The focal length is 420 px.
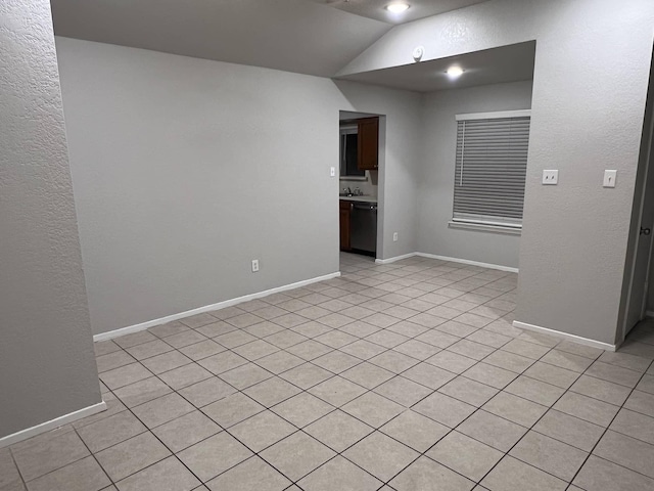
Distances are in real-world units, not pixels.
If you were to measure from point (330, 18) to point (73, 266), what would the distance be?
2786 mm

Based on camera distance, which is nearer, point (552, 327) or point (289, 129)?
point (552, 327)

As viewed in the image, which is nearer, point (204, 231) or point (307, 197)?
point (204, 231)

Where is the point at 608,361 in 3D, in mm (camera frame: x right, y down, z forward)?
(1987, 819, 2973)

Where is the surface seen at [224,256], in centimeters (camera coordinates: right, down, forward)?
(-99, 10, 406)

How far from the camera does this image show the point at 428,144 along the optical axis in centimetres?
594

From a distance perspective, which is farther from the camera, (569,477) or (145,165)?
(145,165)

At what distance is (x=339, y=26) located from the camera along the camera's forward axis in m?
3.71

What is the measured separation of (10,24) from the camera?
1955 millimetres

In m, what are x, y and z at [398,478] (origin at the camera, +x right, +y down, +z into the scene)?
(0.32, 1.04, 1.88)

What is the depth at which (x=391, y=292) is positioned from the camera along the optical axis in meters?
4.58

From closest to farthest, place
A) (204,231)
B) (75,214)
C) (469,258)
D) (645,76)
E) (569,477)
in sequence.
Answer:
1. (569,477)
2. (75,214)
3. (645,76)
4. (204,231)
5. (469,258)

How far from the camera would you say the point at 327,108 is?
186 inches

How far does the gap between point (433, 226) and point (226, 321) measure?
3493 mm

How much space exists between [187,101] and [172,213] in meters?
0.96

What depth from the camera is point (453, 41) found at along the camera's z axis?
11.7 feet

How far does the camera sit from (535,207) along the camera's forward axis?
131 inches

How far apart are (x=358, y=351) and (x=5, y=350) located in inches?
83.8

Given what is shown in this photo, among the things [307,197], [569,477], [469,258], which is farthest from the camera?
[469,258]

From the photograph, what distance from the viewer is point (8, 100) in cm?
198

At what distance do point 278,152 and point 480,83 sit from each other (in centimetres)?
267

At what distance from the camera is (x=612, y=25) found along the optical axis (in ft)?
9.16

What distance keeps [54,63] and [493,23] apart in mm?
3032
